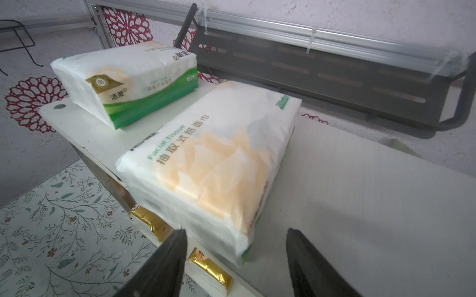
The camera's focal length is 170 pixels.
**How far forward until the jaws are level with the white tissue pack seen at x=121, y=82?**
5 inches more.

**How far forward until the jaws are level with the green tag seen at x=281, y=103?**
4 inches more.

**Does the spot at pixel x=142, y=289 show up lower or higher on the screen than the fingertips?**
The spot at pixel x=142, y=289 is lower in the image.

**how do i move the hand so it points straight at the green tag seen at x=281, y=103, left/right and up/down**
2 inches right and 2 inches up to line up with the green tag seen at x=281, y=103.

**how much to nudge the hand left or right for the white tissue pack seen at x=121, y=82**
Approximately 5 inches left.

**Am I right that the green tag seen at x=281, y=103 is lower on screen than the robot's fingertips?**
No.

